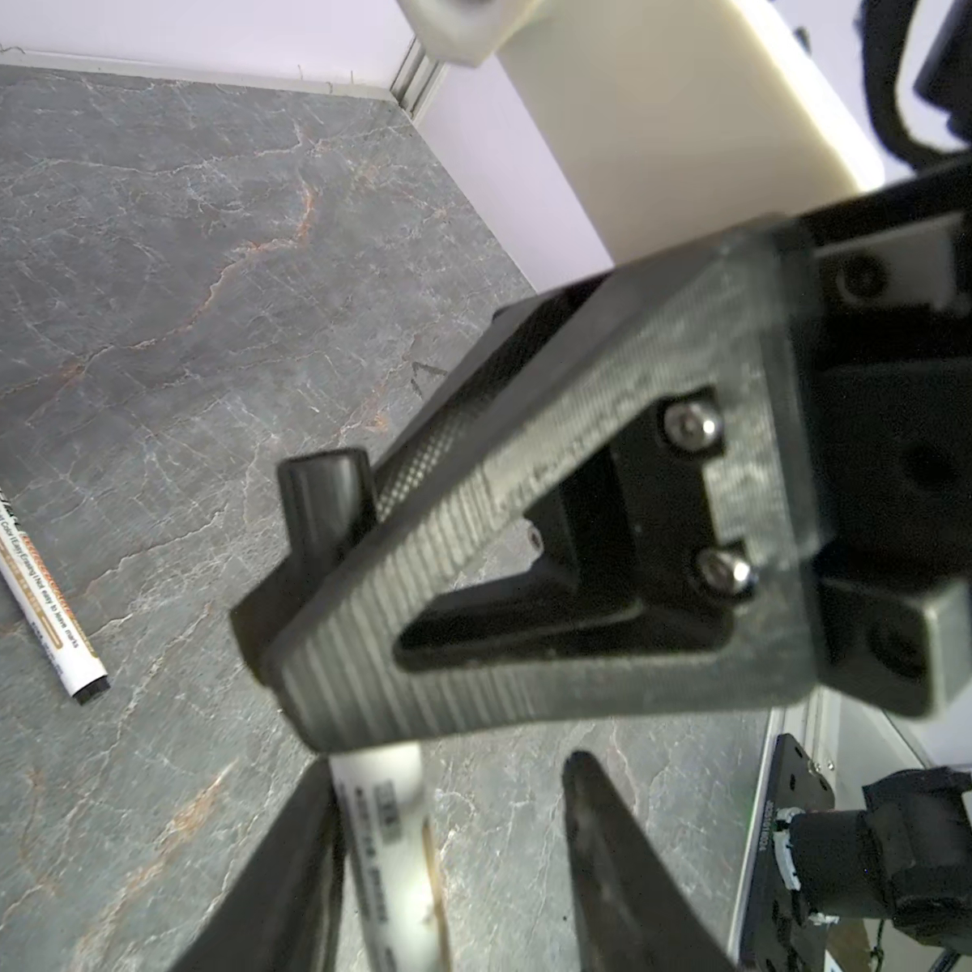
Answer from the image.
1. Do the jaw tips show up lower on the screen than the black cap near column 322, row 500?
yes
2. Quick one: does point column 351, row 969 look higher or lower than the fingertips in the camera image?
lower
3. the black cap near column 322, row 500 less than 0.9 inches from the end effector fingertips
no
